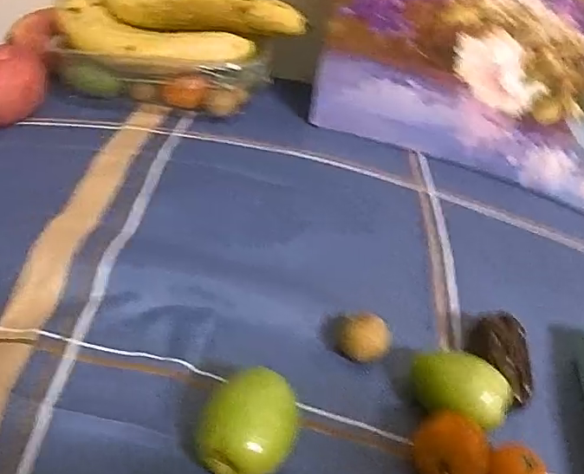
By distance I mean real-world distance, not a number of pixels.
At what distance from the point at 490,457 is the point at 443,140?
30.7 centimetres

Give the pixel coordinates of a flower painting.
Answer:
(576, 12)

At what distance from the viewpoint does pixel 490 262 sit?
1.179 feet

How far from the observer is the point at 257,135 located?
0.428 meters

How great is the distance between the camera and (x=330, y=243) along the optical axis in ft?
1.096

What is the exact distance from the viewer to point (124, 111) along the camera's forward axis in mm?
433

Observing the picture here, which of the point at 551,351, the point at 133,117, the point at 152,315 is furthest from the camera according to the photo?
the point at 133,117

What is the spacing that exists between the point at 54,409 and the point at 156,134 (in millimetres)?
250

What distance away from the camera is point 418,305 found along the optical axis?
1.013ft

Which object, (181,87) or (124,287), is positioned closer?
(124,287)

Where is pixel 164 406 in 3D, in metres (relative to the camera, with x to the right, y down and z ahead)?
(-0.056, 0.075, 0.222)

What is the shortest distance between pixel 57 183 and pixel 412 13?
0.311 meters

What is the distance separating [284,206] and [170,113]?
6.08 inches

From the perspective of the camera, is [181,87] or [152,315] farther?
[181,87]

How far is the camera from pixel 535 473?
8.16 inches

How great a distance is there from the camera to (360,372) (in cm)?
26.2

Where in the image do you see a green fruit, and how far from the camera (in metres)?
(247,424), 0.192 metres

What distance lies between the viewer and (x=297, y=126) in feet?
1.495

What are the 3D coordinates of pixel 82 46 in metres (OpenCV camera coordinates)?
(-0.160, -0.168, 0.403)
